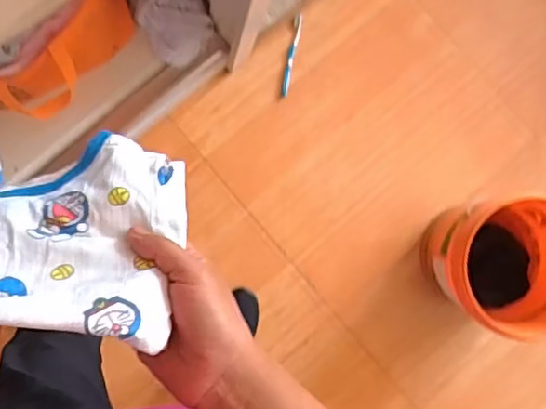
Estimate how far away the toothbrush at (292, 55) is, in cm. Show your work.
Edges: (299, 13), (284, 97)
True span parallel to the image plane ≈ 18.9 cm
Apparent span = √((299 - 284)² + (97 - 13)²) = 85 px
Focal length ≈ 610 px
Depth = focal length · true span / apparent span = 610 · 18.9 / 85 = 135.6 cm
